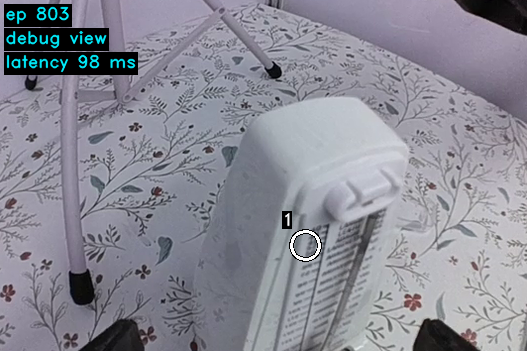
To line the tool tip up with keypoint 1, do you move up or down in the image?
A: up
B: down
A: up
